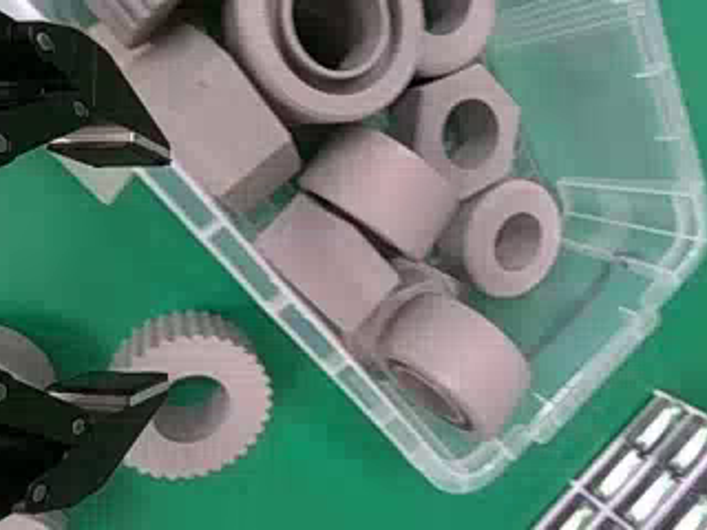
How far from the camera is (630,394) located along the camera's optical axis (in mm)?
579

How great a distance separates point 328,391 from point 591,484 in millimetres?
373

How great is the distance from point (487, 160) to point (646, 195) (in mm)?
128

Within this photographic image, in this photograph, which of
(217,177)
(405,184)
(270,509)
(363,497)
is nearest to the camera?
(217,177)

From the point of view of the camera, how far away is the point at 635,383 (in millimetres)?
578

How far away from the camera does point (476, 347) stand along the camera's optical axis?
0.283m

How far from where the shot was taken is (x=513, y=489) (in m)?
0.541

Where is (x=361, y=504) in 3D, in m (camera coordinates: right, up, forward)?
(0.008, -0.234, 0.461)

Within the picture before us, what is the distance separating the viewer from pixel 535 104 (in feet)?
1.262

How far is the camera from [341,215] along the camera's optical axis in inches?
11.88

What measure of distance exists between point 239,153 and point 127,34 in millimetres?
76

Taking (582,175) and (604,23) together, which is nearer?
(604,23)

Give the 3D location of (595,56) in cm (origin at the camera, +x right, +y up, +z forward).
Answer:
(16.1, 13.9, 31.0)

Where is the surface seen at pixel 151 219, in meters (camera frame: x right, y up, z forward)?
(-0.140, 0.031, 0.337)

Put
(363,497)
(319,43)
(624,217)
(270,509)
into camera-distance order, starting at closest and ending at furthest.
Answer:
1. (319,43)
2. (624,217)
3. (270,509)
4. (363,497)

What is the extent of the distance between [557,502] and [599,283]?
338 mm

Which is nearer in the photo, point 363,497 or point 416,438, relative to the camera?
point 416,438

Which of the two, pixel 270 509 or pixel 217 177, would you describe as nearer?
pixel 217 177

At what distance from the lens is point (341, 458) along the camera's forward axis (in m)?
0.440

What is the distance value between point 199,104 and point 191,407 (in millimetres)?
236

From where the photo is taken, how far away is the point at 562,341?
14.20 inches

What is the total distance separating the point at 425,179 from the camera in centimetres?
28.6

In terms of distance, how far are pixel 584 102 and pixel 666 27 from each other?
0.230 m
